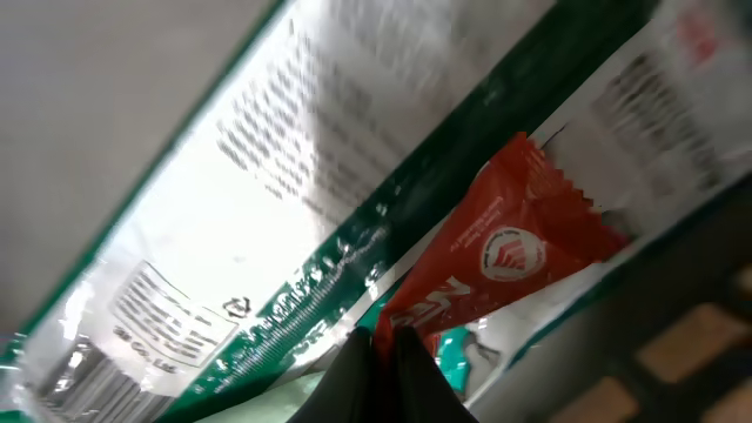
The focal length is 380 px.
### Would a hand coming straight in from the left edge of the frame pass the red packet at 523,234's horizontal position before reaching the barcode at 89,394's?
No

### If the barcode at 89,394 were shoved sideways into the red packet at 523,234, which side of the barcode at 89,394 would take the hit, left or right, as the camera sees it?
Right

